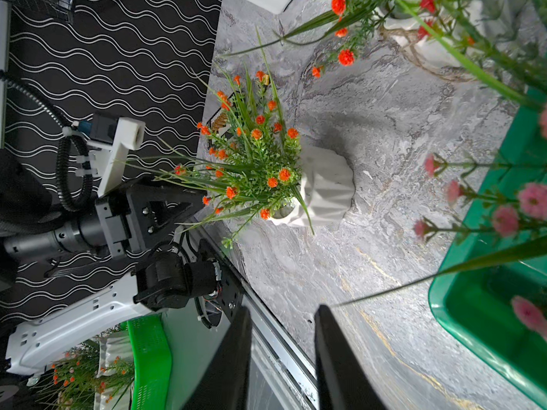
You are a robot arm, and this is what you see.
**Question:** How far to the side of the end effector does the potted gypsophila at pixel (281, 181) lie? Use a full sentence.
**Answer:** Compared with the fingertips, the potted gypsophila at pixel (281, 181) sits off to the side by 5 millimetres left.

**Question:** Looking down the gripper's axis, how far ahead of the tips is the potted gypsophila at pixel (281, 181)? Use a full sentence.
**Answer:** Depth-wise, along the approach, the potted gypsophila at pixel (281, 181) lies in front of the fingers by 127 millimetres.

